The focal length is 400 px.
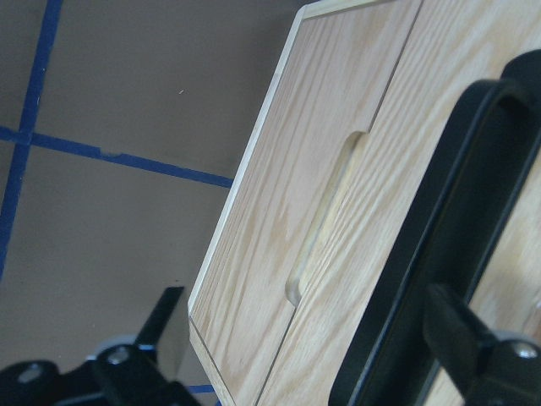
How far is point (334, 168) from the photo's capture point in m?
0.263

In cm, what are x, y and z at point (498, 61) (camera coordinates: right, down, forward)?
(10.4, -6.6, 18.5)

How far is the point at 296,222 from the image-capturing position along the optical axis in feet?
0.935

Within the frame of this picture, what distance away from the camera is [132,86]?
12.80 inches

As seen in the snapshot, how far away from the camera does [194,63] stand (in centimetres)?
34.2

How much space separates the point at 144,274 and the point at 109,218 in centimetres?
6.6

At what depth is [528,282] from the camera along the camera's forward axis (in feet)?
0.503

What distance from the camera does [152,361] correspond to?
0.104 metres

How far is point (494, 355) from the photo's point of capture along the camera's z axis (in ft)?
0.344

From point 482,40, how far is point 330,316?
0.549 feet

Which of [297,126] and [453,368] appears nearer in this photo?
[453,368]

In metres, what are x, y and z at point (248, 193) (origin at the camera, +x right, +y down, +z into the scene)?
(-0.026, -0.007, 0.357)

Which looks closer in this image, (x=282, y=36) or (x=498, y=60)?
(x=498, y=60)

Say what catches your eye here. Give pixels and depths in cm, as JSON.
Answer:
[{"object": "oval notch", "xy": [325, 220], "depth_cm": 25.7}]

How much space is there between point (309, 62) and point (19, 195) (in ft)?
0.841

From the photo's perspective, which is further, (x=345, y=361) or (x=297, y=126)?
(x=297, y=126)

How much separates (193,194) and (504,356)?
1.021 feet

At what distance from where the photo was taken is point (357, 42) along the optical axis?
10.93 inches
